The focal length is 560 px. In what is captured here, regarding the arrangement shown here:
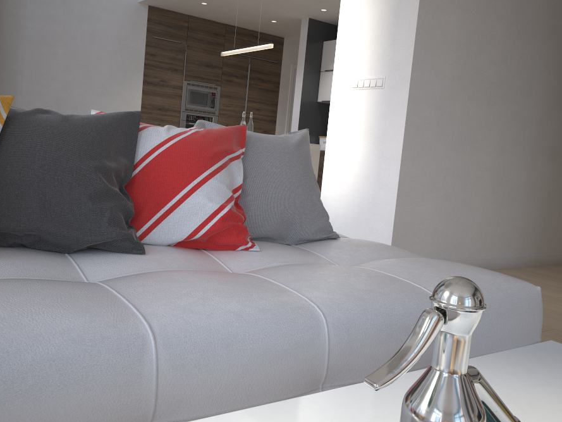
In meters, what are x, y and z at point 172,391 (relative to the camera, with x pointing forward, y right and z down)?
(1.04, -0.20, 0.33)

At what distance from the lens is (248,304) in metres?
1.21

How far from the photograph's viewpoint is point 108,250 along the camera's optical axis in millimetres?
1516

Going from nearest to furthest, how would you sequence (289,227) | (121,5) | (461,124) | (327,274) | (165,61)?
(327,274) → (289,227) → (461,124) → (121,5) → (165,61)

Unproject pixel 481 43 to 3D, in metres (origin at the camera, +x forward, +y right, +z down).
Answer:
(3.92, 1.40, -1.16)

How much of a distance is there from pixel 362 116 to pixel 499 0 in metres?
1.29

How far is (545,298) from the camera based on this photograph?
353 cm

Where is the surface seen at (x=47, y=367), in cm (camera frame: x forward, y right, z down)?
(90, -38, 25)

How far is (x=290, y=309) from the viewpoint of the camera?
1244 mm

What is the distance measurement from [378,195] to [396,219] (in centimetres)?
22

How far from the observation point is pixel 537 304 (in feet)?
5.83

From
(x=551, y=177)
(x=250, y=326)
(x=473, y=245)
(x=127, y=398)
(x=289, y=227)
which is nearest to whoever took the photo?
(x=127, y=398)

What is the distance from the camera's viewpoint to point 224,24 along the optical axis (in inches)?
317

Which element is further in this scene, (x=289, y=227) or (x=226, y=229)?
(x=289, y=227)

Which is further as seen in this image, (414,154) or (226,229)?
(414,154)

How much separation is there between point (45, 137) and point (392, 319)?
1.03m

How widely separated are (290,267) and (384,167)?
2.28 meters

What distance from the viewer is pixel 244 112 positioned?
5748 mm

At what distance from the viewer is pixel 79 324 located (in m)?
0.99

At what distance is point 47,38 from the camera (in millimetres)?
6681

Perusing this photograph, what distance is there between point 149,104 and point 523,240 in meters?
5.07

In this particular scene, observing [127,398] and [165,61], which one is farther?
[165,61]

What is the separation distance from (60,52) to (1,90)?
33.0 inches
